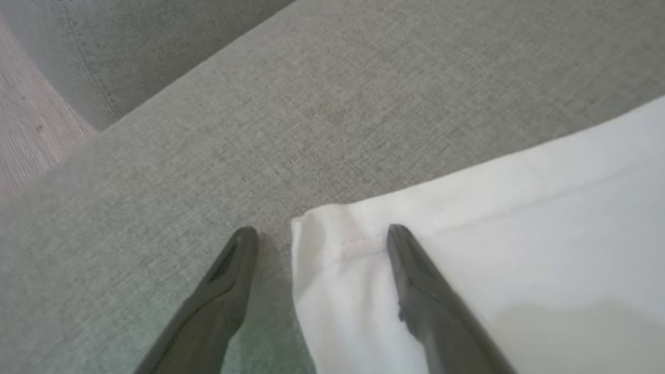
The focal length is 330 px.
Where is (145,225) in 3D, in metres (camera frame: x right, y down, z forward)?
(-0.065, 0.013, 0.111)

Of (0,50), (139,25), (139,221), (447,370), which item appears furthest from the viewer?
(0,50)

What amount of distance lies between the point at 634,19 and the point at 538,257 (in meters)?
0.106

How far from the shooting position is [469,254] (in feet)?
0.338

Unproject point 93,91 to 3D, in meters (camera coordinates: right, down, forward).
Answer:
(-0.176, -0.071, 0.238)

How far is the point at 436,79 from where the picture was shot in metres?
0.127

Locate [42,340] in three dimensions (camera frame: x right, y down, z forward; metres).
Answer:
(-0.093, 0.049, 0.096)

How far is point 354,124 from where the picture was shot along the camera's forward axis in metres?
0.122

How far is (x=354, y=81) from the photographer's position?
13.0cm

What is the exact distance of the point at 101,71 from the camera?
224 mm

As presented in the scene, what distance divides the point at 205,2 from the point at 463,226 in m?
0.220

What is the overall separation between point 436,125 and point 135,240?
111mm

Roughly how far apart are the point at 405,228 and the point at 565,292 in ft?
0.165

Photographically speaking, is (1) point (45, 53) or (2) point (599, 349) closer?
(2) point (599, 349)

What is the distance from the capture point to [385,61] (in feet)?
0.435

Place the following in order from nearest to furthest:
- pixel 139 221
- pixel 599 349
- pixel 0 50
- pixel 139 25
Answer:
pixel 599 349, pixel 139 221, pixel 139 25, pixel 0 50

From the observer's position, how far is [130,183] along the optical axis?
0.392ft

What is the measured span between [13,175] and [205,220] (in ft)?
2.001

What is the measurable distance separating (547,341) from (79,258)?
149 mm

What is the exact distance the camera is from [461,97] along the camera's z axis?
0.123 meters

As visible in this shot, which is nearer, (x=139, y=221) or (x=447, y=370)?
(x=447, y=370)

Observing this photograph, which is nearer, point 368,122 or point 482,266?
point 482,266

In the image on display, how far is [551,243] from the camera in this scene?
10.3 cm
